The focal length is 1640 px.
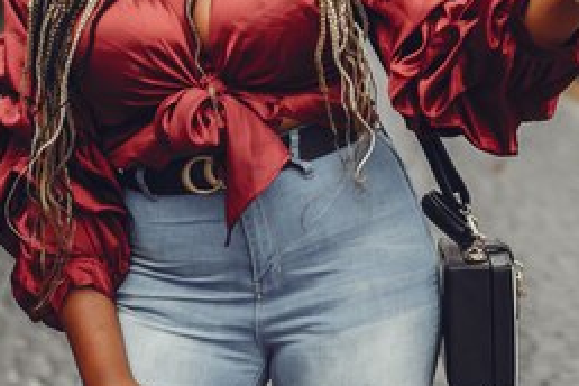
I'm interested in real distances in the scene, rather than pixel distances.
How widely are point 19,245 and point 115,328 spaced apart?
0.73 feet

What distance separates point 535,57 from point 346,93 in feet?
0.95

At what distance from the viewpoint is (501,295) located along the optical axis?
8.21 ft

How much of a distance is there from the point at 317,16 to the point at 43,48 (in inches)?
16.4

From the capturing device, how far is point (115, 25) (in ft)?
8.01

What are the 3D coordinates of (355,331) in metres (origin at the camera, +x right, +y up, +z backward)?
(0.10, -0.20, -2.44)

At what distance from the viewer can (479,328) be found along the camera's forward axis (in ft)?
8.23

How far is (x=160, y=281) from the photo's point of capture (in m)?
2.51

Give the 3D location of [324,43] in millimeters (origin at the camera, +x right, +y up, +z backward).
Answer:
(52, 222, -2438)

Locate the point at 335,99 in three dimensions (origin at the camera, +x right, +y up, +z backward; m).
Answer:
(0.07, 0.14, -2.50)

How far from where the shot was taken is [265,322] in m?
2.49

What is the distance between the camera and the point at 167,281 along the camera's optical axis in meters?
2.51

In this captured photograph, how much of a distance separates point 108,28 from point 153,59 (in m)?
0.08

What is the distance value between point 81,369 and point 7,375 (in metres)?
3.71

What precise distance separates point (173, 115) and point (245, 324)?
0.34 meters

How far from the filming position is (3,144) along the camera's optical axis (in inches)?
100

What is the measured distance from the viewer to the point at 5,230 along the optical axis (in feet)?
8.46

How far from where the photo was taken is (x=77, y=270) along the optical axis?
8.02ft
